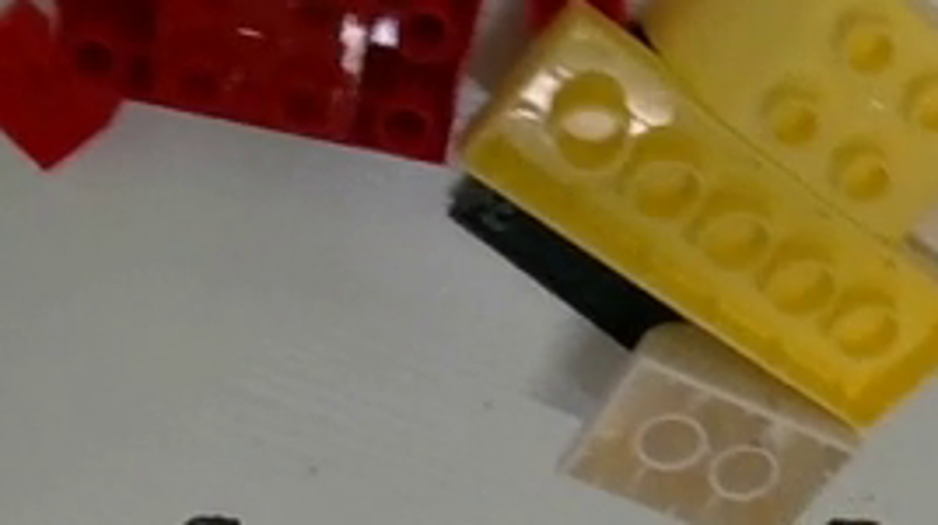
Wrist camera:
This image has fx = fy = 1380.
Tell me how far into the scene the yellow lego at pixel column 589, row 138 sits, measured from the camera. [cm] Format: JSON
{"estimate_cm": 21.8}
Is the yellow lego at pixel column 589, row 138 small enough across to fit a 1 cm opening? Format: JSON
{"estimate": false}
